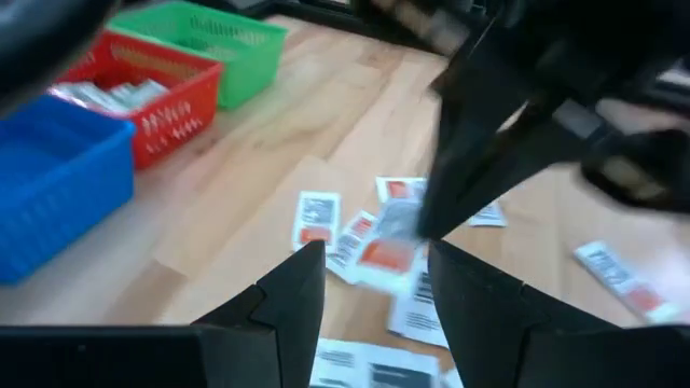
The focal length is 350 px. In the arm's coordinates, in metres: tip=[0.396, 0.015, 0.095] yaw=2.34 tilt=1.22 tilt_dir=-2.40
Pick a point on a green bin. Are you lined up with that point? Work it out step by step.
Green bin: pixel (219, 36)
Spot straight below the gripper: below the picture
Error right in the picture ≈ -0.159 m
Error up in the picture ≈ 0.366 m
Picture right, in the arm's axes = (cos(yaw), sin(yaw)) = (cos(2.34), sin(2.34)) = (-0.696, 0.718)
Picture up, in the arm's axes = (-sin(yaw), cos(yaw)) = (-0.718, -0.696)
Move = error right × picture right + error up × picture up = -0.159 × (-0.696, 0.718) + 0.366 × (-0.718, -0.696) = (-0.152, -0.369) m
New position = tip + move = (0.396, 0.015) + (-0.152, -0.369) = (0.244, -0.354) m
Distance to move = √((-0.152)² + (-0.369)²) = 0.399 m
Lined up (within 0.02 m)? 0.399 ≥ 0.02, so no
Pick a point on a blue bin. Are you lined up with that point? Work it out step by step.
Blue bin: pixel (66, 144)
Spot straight below the gripper: below the picture
Error right in the picture ≈ -0.215 m
Error up in the picture ≈ 0.150 m
Picture right, in the arm's axes = (cos(yaw), sin(yaw)) = (cos(2.34), sin(2.34)) = (-0.696, 0.718)
Picture up, in the arm's axes = (-sin(yaw), cos(yaw)) = (-0.718, -0.696)
Move = error right × picture right + error up × picture up = -0.215 × (-0.696, 0.718) + 0.150 × (-0.718, -0.696) = (0.042, -0.259) m
New position = tip + move = (0.396, 0.015) + (0.042, -0.259) = (0.438, -0.244) m
Distance to move = √(0.042² + (-0.259)²) = 0.262 m
Lined up (within 0.02 m)? 0.262 ≥ 0.02, so no
